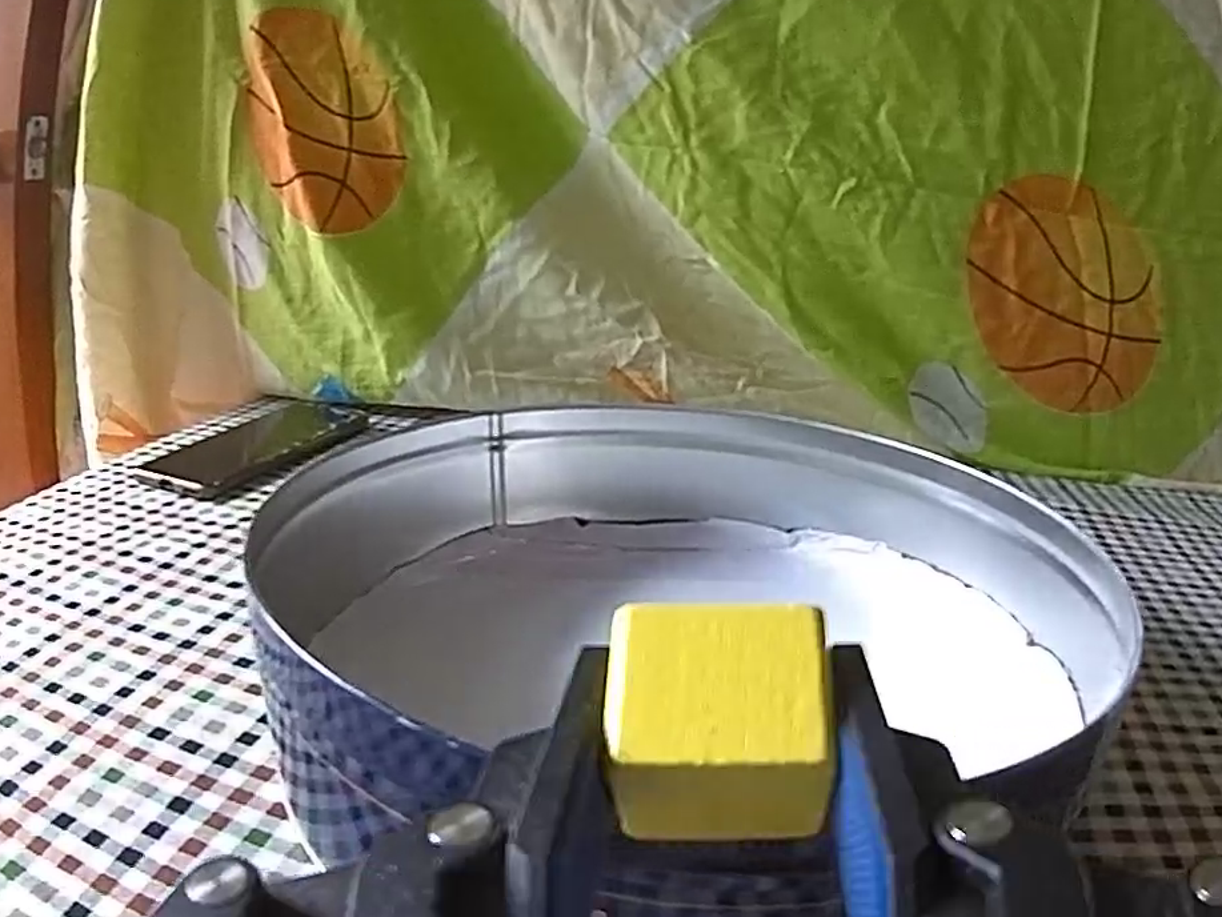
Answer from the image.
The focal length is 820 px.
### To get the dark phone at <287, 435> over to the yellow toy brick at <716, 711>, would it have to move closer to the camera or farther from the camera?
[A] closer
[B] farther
A

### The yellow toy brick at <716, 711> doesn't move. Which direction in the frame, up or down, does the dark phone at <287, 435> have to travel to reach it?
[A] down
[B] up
A

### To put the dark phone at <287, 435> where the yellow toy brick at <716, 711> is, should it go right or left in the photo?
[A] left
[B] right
B

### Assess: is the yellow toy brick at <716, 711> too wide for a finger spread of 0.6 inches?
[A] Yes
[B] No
A

